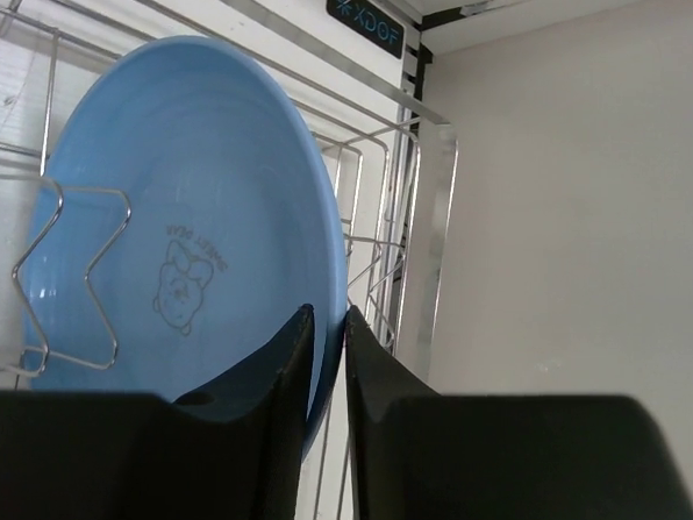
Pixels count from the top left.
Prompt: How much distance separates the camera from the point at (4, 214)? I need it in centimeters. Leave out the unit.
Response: 23.5

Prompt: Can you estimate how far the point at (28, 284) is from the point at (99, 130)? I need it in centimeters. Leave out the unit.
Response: 9.1

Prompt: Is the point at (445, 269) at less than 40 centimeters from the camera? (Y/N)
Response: N

